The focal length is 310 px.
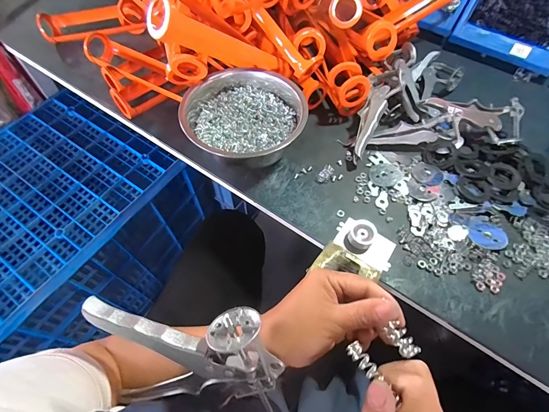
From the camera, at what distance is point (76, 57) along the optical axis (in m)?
0.63

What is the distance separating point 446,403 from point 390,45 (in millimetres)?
879

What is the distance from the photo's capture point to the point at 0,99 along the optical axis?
80.1cm

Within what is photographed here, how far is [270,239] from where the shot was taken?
1104 mm

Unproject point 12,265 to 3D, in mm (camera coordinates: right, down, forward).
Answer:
(-528, 120, 626)

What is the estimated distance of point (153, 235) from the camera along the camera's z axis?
784 millimetres

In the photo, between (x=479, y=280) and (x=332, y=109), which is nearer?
(x=479, y=280)

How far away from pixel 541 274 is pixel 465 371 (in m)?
0.53

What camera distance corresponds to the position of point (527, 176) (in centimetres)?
46.8

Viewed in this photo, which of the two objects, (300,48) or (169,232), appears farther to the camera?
(169,232)

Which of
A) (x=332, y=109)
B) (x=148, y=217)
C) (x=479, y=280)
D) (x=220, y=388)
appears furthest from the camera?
(x=148, y=217)

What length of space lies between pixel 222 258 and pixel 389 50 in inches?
19.47

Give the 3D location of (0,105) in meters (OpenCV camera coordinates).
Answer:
(-0.717, -0.264, 0.814)

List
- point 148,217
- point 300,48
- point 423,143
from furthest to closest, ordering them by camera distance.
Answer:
point 148,217 > point 300,48 > point 423,143

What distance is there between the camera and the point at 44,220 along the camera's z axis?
66.7 cm

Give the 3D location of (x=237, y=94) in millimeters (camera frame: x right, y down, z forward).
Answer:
(-62, -185, 514)

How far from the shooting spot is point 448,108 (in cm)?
47.3

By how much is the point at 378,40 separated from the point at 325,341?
480 mm

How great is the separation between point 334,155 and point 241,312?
1.062ft

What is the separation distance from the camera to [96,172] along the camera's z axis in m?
0.73

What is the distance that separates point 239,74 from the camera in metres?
0.51

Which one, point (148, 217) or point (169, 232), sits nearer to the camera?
point (148, 217)

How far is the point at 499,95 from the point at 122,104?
711 mm
